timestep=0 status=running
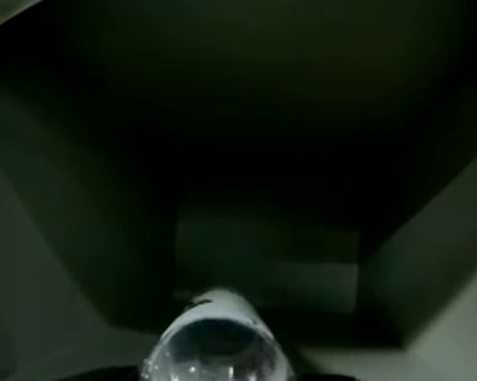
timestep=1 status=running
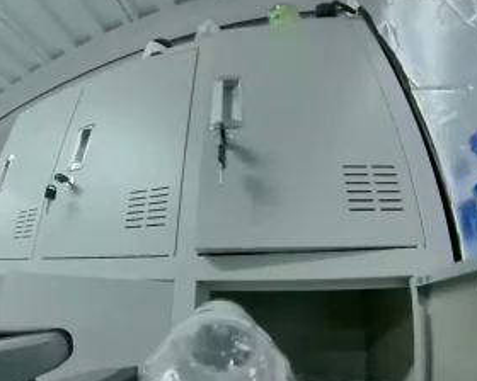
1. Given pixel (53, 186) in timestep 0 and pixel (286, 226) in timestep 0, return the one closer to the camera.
pixel (53, 186) in timestep 0
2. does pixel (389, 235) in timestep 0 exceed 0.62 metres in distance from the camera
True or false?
False.
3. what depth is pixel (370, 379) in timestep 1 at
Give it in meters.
0.455
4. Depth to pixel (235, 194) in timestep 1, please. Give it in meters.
0.299
